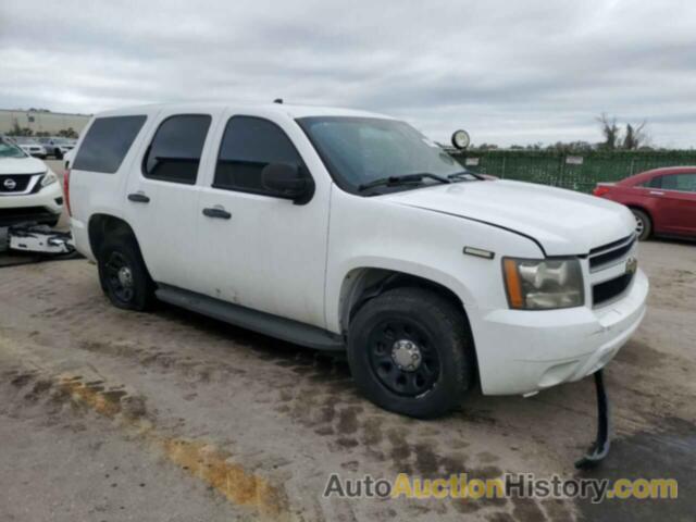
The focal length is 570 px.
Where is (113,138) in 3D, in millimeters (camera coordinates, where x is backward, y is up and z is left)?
(-5301, 1136, 2176)

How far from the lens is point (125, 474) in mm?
2842

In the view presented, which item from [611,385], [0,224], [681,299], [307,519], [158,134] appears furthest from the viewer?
[0,224]

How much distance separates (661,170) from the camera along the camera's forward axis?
1056 cm

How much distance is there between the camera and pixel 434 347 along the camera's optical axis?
10.5 feet

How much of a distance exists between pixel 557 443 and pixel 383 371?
1060 millimetres

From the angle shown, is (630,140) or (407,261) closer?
(407,261)

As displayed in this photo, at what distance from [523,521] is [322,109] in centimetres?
308

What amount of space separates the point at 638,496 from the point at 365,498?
4.33ft

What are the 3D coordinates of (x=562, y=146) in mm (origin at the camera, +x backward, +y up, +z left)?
(-20969, 4214, -7889)

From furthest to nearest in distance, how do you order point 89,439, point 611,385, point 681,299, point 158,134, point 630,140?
point 630,140 → point 681,299 → point 158,134 → point 611,385 → point 89,439

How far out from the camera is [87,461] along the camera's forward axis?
9.68ft

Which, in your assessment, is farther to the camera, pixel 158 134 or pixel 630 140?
pixel 630 140

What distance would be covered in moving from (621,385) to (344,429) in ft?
6.60

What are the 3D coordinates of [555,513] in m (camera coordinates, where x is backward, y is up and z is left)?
(-2.61, -1.16, -0.95)

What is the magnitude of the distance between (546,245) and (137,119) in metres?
3.86

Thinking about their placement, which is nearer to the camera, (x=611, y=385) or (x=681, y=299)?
(x=611, y=385)

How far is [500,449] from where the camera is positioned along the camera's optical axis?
10.3 ft

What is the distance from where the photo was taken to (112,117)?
5.45m

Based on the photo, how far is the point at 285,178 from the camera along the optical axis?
3516 mm

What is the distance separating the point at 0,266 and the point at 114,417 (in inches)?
198

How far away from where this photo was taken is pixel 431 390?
3.28 m

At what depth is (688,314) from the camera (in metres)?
5.60
